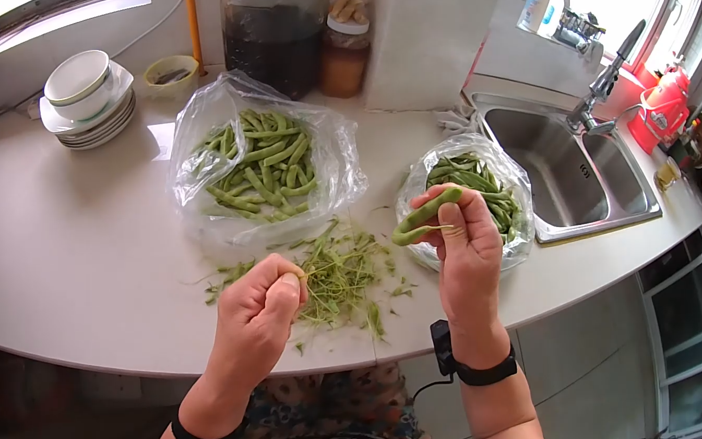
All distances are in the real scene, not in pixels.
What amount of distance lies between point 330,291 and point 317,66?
39.6cm

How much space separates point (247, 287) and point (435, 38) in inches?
18.08

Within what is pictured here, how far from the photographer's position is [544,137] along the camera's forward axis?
0.826 meters

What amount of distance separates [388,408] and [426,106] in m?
0.558

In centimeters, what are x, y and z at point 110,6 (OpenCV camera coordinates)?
(-48.3, -44.7, 41.4)

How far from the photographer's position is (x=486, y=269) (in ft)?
0.827

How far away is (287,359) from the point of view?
0.338 m

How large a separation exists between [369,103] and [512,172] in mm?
284

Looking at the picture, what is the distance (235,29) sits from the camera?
40.0 centimetres

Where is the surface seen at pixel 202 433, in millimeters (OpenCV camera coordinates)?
(-119, 187, 209)

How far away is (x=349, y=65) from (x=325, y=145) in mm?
204

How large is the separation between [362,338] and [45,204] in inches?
24.04

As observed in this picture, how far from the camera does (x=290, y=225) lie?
1.221 ft

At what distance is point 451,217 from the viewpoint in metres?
0.273

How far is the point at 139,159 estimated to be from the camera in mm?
456

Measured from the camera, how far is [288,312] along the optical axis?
0.216m

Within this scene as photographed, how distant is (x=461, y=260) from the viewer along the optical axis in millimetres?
257

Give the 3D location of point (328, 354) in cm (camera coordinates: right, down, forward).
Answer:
(-2.2, 15.6, 34.9)

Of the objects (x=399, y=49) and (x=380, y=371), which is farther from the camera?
(x=380, y=371)
